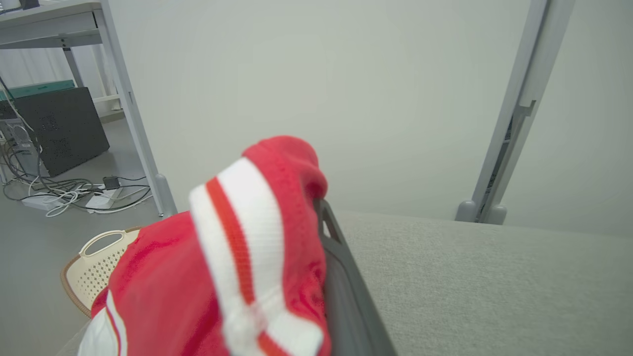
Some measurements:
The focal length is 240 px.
I want the one farther from the camera, the spot at pixel x=538, y=27 or the basket at x=93, y=267.
basket at x=93, y=267

Under 0.7 meters from the camera, the spot at pixel x=397, y=260?
Yes

Can you tell me whether the spot at pixel x=102, y=267 or the dark computer case at x=60, y=128 is closer to the camera?
spot at pixel x=102, y=267

Has the desk leg at x=128, y=108 got more than 0.3 meters of space between it and the camera?
Yes

Give me the range from the camera to the spot at pixel x=207, y=77. Answer in m. Leave out the unit.
0.626

How long would a straight line from the dark computer case at x=60, y=128 to the basket at x=93, y=267 be? Answer in m. Leave out the unit.
1.221

